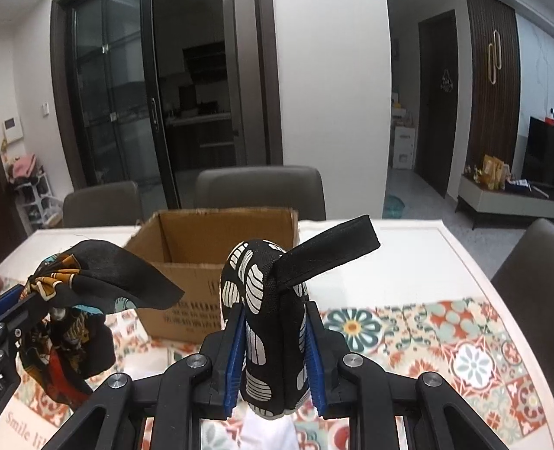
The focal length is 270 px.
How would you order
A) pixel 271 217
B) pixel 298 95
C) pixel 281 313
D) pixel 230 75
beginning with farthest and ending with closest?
pixel 230 75, pixel 298 95, pixel 271 217, pixel 281 313

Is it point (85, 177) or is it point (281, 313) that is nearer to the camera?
point (281, 313)

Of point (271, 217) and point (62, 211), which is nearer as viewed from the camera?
point (271, 217)

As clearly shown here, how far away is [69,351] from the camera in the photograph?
14.2cm

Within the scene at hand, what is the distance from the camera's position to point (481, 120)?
175.2cm

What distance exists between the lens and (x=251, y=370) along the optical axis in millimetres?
97

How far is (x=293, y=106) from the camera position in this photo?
1264 millimetres

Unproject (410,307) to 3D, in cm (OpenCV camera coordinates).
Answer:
(22.2, 13.3, 38.7)

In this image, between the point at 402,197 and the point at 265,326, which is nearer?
the point at 265,326

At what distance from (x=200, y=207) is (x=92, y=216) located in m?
0.397

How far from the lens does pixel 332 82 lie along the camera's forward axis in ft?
3.879

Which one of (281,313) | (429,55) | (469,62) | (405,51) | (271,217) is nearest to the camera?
(281,313)

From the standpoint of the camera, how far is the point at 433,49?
220.9cm

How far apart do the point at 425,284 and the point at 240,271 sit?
0.441 metres

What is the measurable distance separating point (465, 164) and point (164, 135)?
2.491m

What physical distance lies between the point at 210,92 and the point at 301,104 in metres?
2.467

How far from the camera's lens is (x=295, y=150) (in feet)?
4.513

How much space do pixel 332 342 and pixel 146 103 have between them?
1724mm

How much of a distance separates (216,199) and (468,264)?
0.659 m

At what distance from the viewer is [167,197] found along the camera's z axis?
164.3 centimetres

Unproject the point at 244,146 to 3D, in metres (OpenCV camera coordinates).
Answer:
(-0.202, -0.491, 1.611)

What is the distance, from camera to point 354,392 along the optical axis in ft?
0.203

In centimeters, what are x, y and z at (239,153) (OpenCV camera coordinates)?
(-24.1, -45.7, 166.0)
